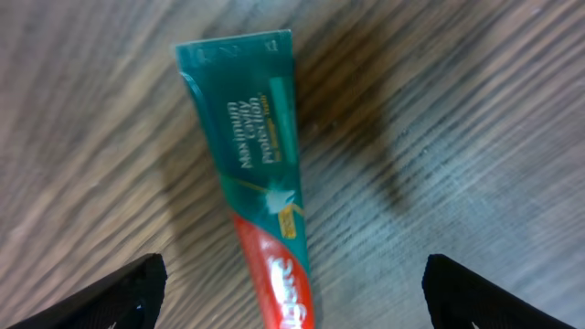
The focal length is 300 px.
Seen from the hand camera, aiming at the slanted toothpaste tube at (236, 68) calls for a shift up.
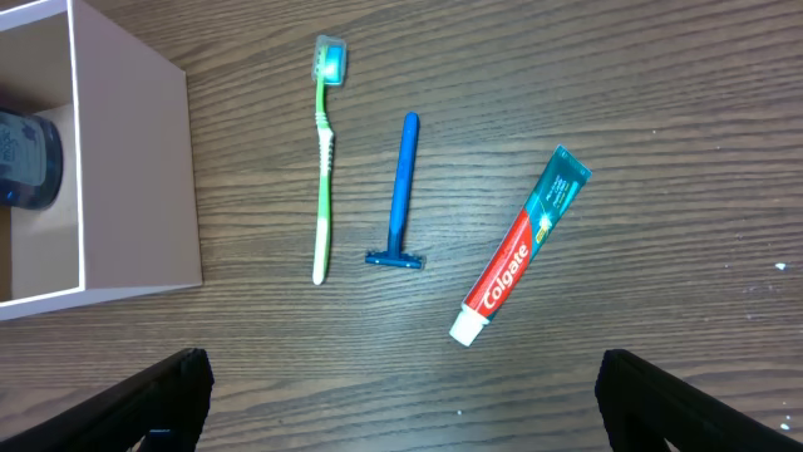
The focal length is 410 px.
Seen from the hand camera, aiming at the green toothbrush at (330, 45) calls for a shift up.
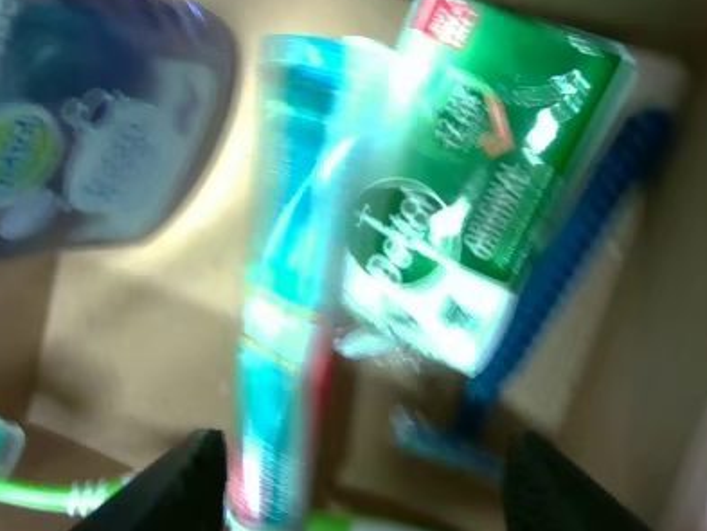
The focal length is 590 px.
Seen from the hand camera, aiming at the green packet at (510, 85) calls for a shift up.
